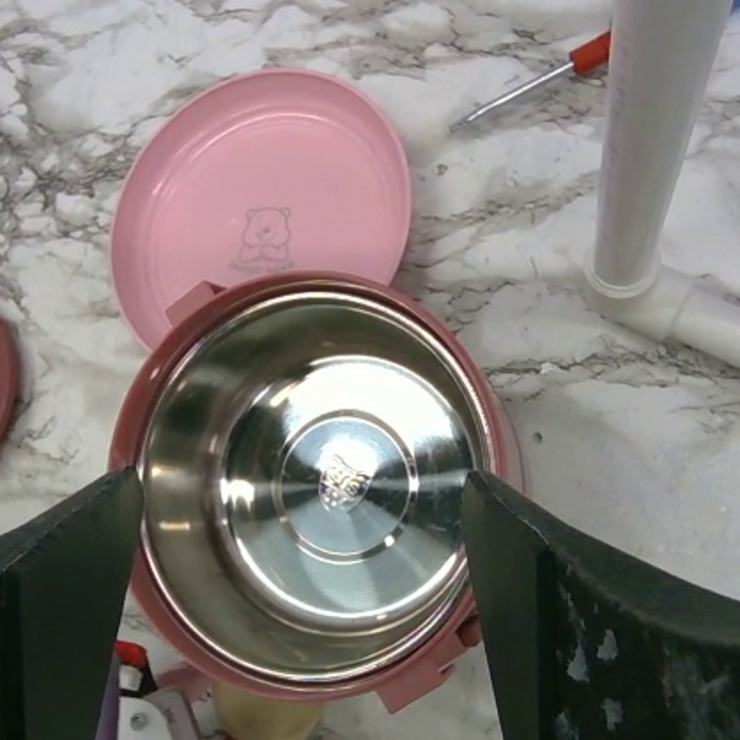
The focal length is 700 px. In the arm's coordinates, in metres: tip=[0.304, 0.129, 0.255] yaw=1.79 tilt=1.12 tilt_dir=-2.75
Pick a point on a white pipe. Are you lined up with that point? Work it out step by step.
White pipe: at (661, 126)
Going straight down, the gripper lands at: (428, 515)
Error right in the picture ≈ 0.087 m
Error up in the picture ≈ 0.101 m
Picture right, in the arm's axes = (cos(yaw), sin(yaw)) = (cos(1.79), sin(1.79)) = (-0.217, 0.976)
Picture up, in the arm's axes = (-sin(yaw), cos(yaw)) = (-0.976, -0.217)
Move = error right × picture right + error up × picture up = 0.087 × (-0.217, 0.976) + 0.101 × (-0.976, -0.217) = (-0.117, 0.063) m
Goal = tip + move = (0.304, 0.129) + (-0.117, 0.063) = (0.187, 0.192) m
Distance to move = √((-0.117)² + 0.063²) = 0.133 m
Lined up (within 0.02 m)? 0.133 ≥ 0.02, so no
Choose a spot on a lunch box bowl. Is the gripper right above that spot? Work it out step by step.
Lunch box bowl: at (312, 482)
Going straight down, the gripper lands at: (428, 515)
Error right in the picture ≈ -0.049 m
Error up in the picture ≈ 0.016 m
Picture right, in the arm's axes = (cos(yaw), sin(yaw)) = (cos(1.79), sin(1.79)) = (-0.217, 0.976)
Picture up, in the arm's axes = (-sin(yaw), cos(yaw)) = (-0.976, -0.217)
Move = error right × picture right + error up × picture up = -0.049 × (-0.217, 0.976) + 0.016 × (-0.976, -0.217) = (-0.005, -0.051) m
Goal = tip + move = (0.304, 0.129) + (-0.005, -0.051) = (0.299, 0.078) m
Distance to move = √((-0.005)² + (-0.051)²) = 0.051 m
Lined up (within 0.02 m)? 0.051 ≥ 0.02, so no
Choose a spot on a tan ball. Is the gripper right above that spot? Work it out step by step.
Tan ball: at (273, 723)
Going straight down, the gripper lands at: (428, 515)
Error right in the picture ≈ -0.094 m
Error up in the picture ≈ -0.095 m
Picture right, in the arm's axes = (cos(yaw), sin(yaw)) = (cos(1.79), sin(1.79)) = (-0.217, 0.976)
Picture up, in the arm's axes = (-sin(yaw), cos(yaw)) = (-0.976, -0.217)
Move = error right × picture right + error up × picture up = -0.094 × (-0.217, 0.976) + (-0.095) × (-0.976, -0.217) = (0.113, -0.071) m
Goal = tip + move = (0.304, 0.129) + (0.113, -0.071) = (0.417, 0.058) m
Distance to move = √(0.113² + (-0.071)²) = 0.133 m
Lined up (within 0.02 m)? 0.133 ≥ 0.02, so no
